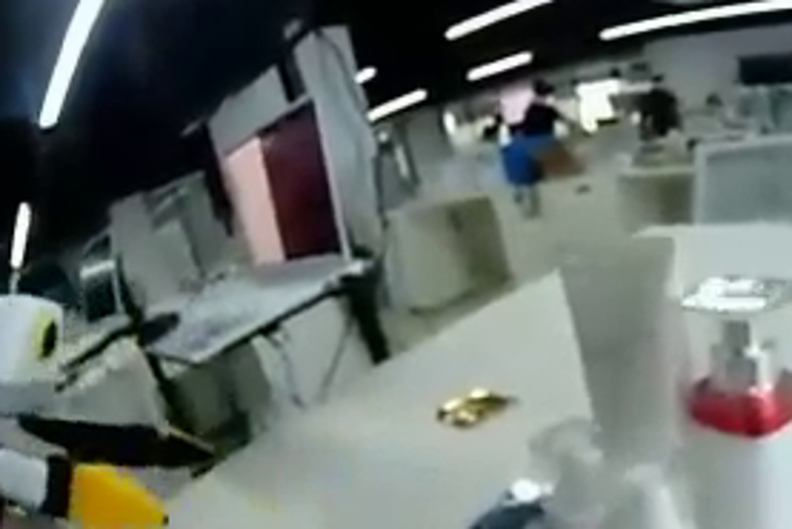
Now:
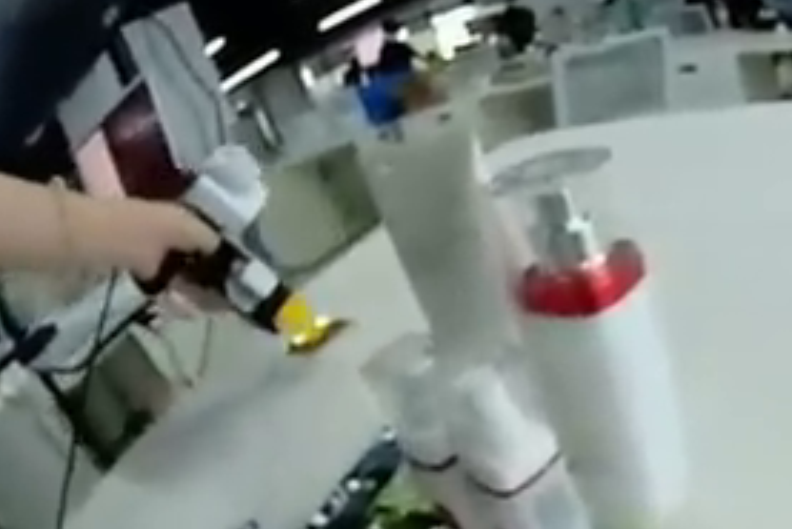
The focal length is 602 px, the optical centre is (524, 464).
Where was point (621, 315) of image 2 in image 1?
[780, 442]
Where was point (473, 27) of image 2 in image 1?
[616, 101]
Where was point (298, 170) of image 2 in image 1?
[431, 213]
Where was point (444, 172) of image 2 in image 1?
[635, 275]
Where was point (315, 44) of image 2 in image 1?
[462, 91]
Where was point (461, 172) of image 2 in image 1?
[654, 279]
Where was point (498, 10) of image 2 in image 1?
[644, 88]
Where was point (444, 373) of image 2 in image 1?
[612, 465]
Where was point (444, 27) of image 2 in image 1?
[589, 97]
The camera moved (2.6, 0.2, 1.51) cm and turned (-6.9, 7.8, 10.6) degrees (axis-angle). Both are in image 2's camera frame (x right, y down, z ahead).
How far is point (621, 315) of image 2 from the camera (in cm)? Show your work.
In image 1: (780, 442)
Lens distortion: too large to triangulate
Estimated depth ≈ 19.3 cm
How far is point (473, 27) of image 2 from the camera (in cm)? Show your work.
In image 1: (616, 101)
Lens distortion: too large to triangulate
Estimated depth ≈ 408.1 cm
